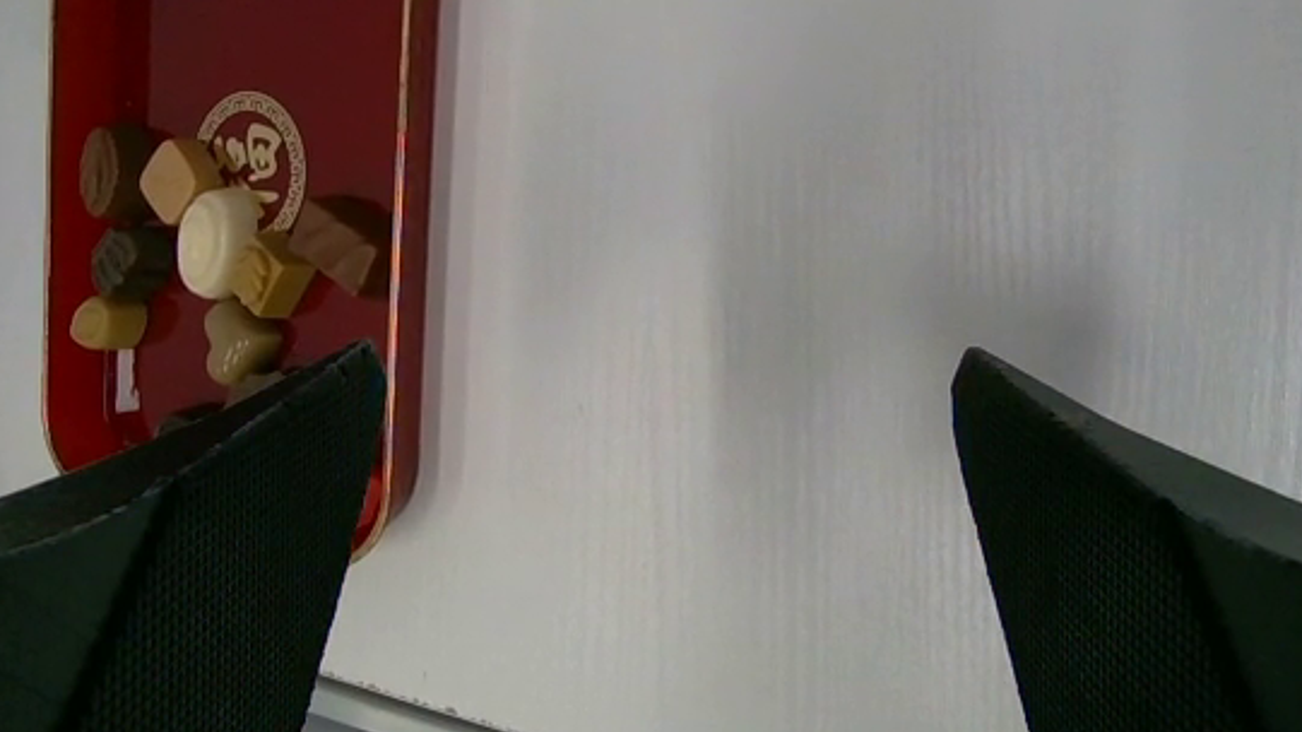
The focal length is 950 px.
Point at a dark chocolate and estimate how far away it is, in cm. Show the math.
Position in the image: (131, 263)
Edges: (92, 263), (172, 263)
Size in the image = 172 − 92 = 80 px
True size ≈ 2.8 cm
Distance from the camera = focal length × true size ÷ size in the image = 950 × 2.8 ÷ 80 = 33.2 cm
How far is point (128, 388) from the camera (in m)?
0.350
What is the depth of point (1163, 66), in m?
0.205
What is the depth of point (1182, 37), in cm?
20.3
